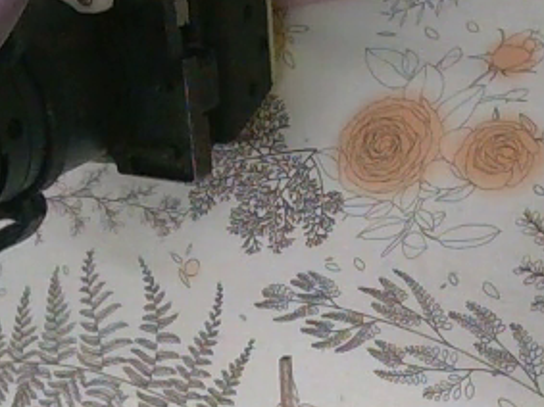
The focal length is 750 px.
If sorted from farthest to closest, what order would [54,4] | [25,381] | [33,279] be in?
1. [33,279]
2. [25,381]
3. [54,4]

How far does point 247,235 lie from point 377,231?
0.054m

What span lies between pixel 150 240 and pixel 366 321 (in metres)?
0.106

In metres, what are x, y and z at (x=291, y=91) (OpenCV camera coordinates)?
(0.008, -0.046, 0.311)

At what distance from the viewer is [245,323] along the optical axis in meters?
0.280

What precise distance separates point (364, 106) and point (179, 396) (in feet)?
0.430

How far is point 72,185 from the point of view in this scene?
0.353 metres

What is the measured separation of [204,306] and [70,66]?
109 mm

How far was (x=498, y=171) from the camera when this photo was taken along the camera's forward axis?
0.836 feet

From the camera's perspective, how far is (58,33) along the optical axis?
0.747 ft

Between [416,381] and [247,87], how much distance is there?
124mm

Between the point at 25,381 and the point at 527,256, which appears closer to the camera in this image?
the point at 527,256

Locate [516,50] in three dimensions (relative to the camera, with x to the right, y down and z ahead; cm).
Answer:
(8.7, -5.4, 26.9)

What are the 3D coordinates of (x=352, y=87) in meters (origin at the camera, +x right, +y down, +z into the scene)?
(0.032, -0.045, 0.297)

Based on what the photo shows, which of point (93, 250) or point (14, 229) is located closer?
point (14, 229)

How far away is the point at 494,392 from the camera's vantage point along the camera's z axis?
0.228 metres

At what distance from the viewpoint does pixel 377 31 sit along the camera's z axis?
30.1cm

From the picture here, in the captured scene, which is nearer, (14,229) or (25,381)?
(14,229)

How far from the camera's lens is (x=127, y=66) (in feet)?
0.807

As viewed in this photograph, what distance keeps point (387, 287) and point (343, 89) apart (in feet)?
0.279

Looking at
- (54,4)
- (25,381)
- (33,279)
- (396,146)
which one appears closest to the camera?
(54,4)

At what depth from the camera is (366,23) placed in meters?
0.305

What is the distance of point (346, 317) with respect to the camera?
26.1cm
